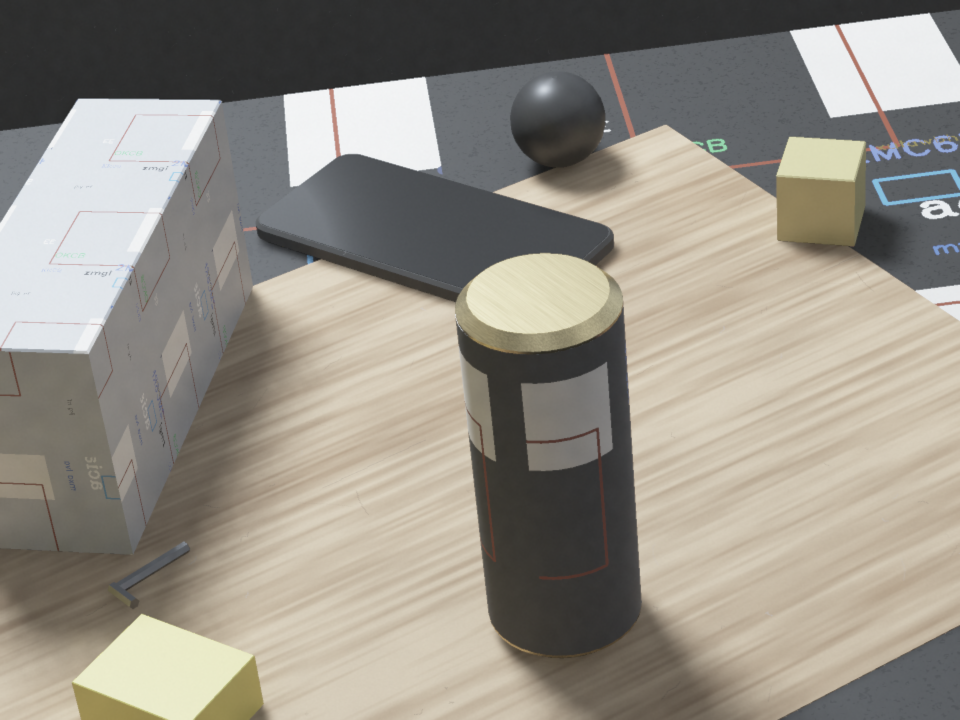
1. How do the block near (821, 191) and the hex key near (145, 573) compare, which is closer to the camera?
The nearer one is the hex key.
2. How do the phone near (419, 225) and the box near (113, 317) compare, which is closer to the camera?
The nearer one is the box.
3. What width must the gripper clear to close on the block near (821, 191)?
Approximately 0.039 m.
